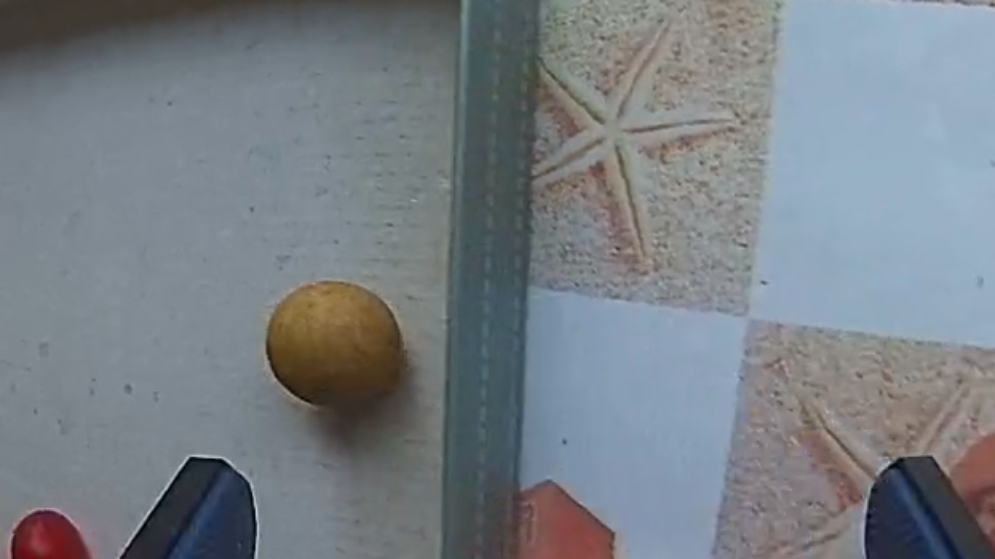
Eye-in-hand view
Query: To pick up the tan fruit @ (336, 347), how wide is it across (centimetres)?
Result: 2.8 centimetres.
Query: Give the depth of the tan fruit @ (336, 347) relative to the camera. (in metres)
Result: 0.191 metres.
